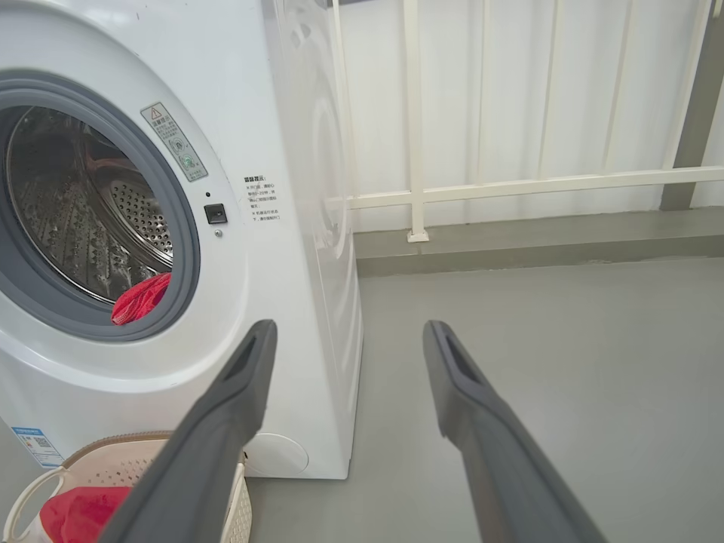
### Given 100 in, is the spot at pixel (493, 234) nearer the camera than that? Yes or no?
Yes.

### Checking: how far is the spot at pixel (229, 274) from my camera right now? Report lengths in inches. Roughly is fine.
About 17 in.

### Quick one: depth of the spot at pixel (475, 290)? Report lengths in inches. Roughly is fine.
About 46 in.

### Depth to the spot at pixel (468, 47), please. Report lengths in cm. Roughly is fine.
About 120 cm.

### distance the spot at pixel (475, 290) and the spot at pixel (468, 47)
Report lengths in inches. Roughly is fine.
About 29 in.

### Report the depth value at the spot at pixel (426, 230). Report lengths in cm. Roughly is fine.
About 146 cm.

